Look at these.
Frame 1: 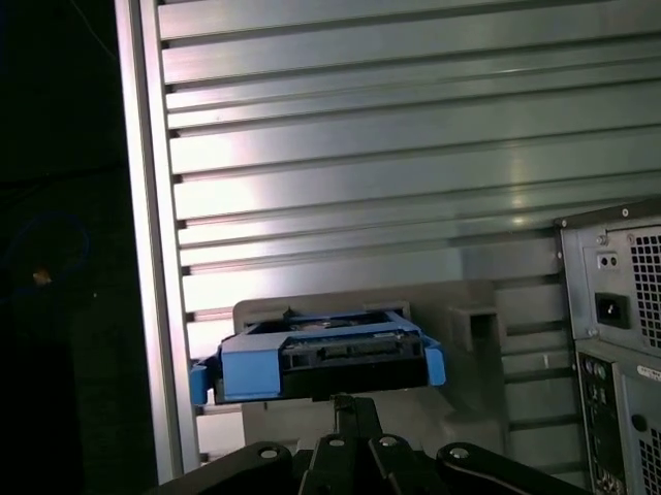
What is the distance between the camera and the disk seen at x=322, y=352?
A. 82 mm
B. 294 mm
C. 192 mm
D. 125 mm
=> C. 192 mm
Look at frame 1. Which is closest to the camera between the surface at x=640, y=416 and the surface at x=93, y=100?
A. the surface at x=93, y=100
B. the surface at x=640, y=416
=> B. the surface at x=640, y=416
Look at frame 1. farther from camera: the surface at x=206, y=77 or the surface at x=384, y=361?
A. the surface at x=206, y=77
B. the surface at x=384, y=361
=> A. the surface at x=206, y=77
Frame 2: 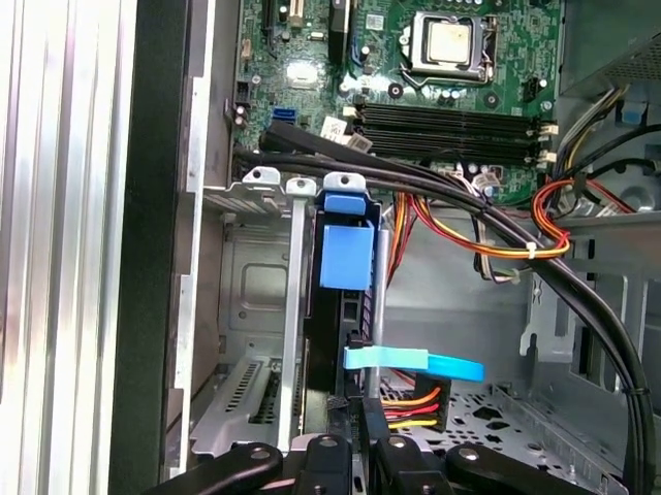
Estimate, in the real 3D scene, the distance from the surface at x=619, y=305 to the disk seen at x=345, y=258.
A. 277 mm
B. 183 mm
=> B. 183 mm
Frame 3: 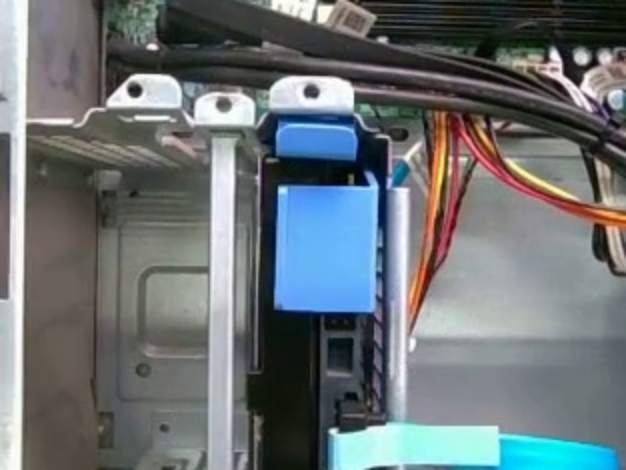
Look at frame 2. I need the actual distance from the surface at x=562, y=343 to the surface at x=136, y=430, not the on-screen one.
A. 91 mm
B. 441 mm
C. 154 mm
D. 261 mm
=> D. 261 mm
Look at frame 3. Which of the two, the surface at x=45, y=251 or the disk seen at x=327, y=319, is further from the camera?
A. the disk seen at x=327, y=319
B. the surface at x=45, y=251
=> B. the surface at x=45, y=251
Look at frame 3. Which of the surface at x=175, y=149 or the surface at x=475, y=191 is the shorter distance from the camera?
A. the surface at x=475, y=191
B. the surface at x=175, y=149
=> B. the surface at x=175, y=149
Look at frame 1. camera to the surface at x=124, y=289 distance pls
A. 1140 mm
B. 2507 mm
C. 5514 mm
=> A. 1140 mm
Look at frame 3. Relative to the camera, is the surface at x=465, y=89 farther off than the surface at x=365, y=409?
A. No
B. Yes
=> B. Yes
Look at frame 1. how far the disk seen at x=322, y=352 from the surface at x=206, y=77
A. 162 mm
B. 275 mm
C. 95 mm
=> B. 275 mm
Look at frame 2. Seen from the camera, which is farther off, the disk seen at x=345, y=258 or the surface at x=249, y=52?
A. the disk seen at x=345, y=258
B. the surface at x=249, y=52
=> B. the surface at x=249, y=52
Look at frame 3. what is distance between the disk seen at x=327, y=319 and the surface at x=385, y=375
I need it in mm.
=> 19 mm
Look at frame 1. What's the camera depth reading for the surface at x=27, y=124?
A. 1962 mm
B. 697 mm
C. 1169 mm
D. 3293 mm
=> C. 1169 mm
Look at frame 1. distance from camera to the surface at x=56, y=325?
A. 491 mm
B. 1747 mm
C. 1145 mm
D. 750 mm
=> C. 1145 mm
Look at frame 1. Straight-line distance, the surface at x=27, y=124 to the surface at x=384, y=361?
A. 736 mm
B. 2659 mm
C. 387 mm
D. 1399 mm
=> D. 1399 mm
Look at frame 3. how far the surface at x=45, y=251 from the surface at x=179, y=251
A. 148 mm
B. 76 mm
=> B. 76 mm
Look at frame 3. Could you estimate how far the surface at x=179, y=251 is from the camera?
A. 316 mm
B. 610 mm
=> A. 316 mm
